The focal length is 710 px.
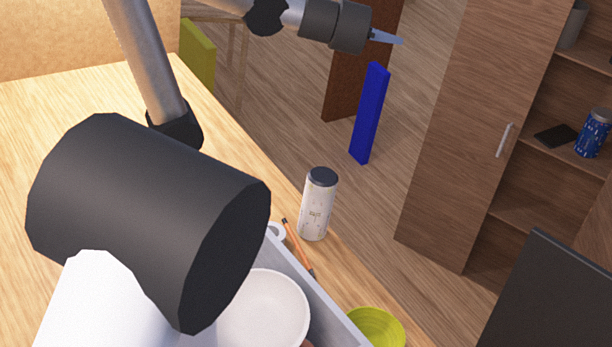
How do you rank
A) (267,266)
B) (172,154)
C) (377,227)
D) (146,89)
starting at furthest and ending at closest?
(377,227) > (267,266) > (146,89) > (172,154)

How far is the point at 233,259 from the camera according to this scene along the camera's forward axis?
32.9 centimetres

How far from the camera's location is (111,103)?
58.42 inches

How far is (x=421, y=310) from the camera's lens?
2310 millimetres

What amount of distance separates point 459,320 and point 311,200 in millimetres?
1284

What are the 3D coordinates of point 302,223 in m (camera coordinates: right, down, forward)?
(-0.007, 0.086, 1.234)

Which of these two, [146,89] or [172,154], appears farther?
[146,89]

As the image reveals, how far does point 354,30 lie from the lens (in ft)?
3.730

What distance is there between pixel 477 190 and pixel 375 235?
456 millimetres

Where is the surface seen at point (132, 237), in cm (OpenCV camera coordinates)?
(-7.2, 2.6, 29.5)

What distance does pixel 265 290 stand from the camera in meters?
1.002

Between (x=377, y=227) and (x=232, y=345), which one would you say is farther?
(x=377, y=227)

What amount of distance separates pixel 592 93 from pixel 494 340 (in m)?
1.594

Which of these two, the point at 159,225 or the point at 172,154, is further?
the point at 172,154

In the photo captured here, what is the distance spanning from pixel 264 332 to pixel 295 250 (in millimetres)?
270

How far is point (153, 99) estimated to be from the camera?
104.1cm

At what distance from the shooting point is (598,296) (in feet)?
2.040

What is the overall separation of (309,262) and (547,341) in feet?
1.894

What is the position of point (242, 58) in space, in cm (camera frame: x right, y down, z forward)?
(-25.4, -45.6, 283.4)

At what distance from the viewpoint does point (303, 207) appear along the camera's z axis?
3.993 feet

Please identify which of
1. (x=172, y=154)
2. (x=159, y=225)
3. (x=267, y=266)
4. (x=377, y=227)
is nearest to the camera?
(x=159, y=225)

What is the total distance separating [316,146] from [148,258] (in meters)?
2.637

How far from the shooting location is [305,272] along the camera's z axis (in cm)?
102.7
